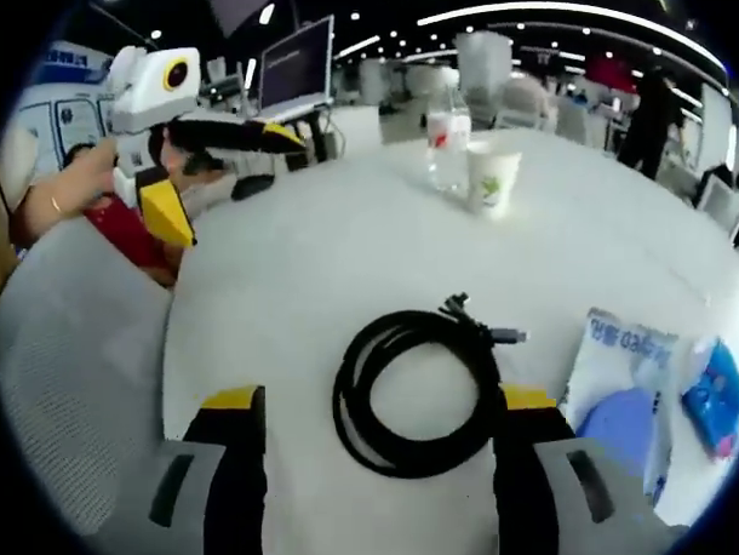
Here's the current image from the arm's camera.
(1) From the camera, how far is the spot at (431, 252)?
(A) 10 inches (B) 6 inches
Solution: A
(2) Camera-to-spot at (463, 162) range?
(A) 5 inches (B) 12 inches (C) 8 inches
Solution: B
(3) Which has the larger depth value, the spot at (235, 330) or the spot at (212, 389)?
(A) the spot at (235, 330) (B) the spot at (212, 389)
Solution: A
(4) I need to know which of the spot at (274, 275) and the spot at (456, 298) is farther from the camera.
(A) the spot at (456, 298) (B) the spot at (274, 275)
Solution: B
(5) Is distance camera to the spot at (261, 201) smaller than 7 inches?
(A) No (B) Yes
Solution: A
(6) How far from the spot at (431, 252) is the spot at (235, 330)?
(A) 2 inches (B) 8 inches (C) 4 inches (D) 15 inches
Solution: B
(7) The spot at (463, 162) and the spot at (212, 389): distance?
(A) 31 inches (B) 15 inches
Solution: B
